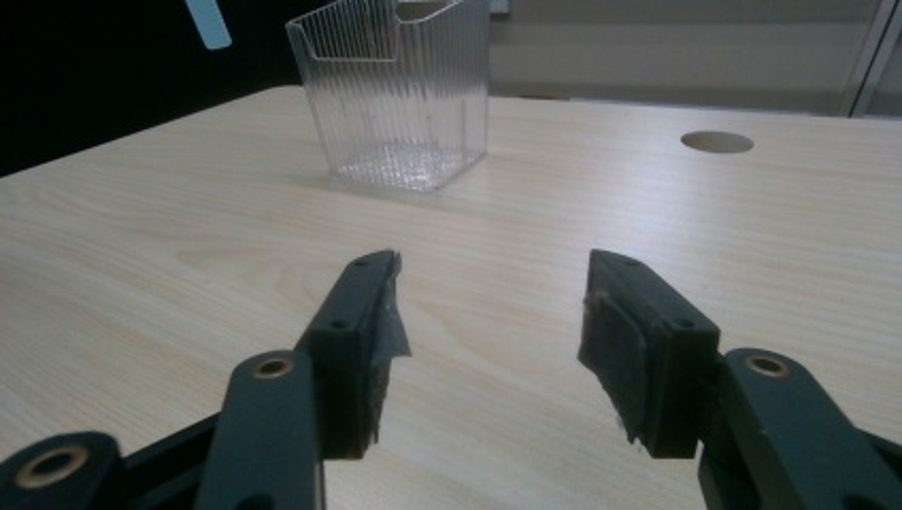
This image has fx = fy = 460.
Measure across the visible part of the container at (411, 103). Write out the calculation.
Actual size ≈ 12.1 cm
Edge pixels: (307, 95), (486, 95)
Size in the image = 486 - 307 = 179 px
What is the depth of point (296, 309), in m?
0.219
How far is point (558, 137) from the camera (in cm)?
37.3
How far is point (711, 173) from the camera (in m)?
0.293
